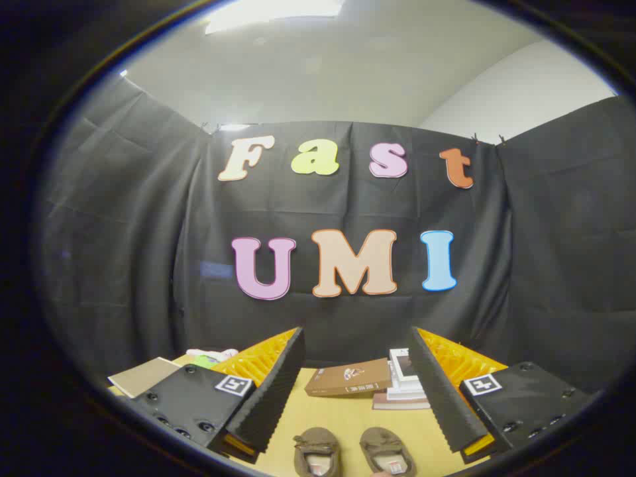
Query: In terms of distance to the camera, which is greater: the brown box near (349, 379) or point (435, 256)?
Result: Point (435, 256)
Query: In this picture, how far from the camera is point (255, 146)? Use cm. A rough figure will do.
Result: 115 cm
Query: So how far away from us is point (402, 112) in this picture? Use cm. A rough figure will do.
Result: 207 cm
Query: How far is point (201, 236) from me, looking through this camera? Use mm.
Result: 1031 mm
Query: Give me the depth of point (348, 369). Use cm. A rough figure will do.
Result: 59 cm
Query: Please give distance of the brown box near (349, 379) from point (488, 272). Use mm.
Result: 812 mm
